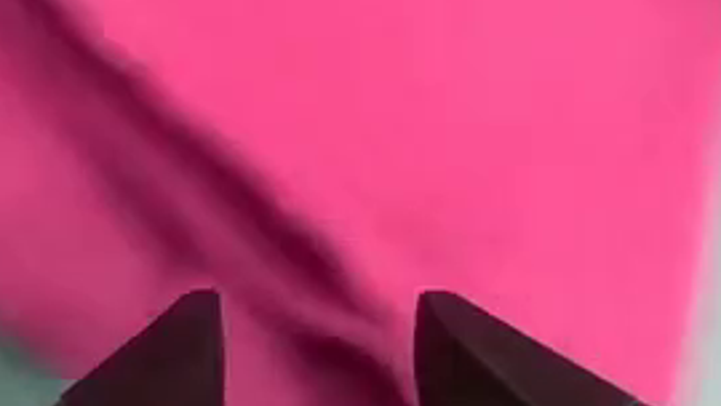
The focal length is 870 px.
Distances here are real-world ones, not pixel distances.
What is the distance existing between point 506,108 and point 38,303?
0.11 m

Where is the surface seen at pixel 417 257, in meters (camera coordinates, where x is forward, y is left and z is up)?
(0.155, -0.009, -0.010)

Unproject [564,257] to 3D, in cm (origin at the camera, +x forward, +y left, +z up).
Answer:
(18.9, -4.2, -1.1)

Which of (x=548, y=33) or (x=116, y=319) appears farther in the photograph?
(x=548, y=33)

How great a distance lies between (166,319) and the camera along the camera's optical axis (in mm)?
94

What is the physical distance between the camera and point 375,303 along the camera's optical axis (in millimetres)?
138

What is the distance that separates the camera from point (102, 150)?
0.371 ft

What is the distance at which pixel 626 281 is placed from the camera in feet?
0.67

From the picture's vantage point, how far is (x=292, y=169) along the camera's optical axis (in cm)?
13.8

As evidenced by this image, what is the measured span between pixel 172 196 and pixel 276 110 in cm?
2.8

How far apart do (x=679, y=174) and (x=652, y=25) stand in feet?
0.14

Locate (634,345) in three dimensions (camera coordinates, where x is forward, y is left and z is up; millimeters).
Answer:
(202, -59, -32)

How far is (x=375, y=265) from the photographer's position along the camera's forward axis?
5.66 inches

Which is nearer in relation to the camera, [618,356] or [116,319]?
[116,319]

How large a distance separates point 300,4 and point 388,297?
2.07 inches

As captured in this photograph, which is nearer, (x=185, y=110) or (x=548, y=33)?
(x=185, y=110)

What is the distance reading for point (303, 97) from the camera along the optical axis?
0.476 ft

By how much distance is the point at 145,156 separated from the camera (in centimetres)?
11.7

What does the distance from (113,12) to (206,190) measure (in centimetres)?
2.9

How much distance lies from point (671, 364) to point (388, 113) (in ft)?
0.33

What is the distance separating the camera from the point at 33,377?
10.3cm
